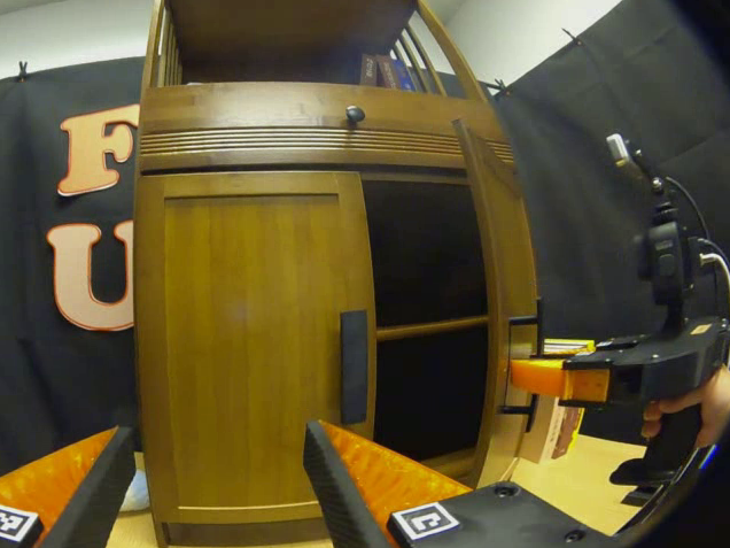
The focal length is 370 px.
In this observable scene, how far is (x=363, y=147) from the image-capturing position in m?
0.46

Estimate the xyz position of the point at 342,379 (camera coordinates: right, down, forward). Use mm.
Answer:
(-18, 128, 385)

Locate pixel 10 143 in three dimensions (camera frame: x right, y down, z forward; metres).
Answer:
(-0.986, -0.463, 0.631)

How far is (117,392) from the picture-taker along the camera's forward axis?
0.74 m

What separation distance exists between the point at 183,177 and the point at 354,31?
0.69 m

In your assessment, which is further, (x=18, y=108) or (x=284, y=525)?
(x=18, y=108)

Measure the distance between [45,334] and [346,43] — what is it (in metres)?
1.19

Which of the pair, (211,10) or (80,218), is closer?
(211,10)

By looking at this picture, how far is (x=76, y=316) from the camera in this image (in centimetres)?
68.8

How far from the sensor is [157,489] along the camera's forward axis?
0.32m

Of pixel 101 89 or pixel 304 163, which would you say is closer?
pixel 304 163

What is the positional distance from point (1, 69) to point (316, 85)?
4.456ft

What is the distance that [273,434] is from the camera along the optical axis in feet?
1.26

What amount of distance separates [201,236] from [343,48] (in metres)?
0.76

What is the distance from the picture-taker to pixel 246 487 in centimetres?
36.5

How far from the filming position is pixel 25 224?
65.8 cm

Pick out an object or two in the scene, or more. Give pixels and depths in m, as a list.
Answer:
- shoe cabinet (242, 349): 0.380 m

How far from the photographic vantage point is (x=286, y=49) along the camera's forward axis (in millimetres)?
765
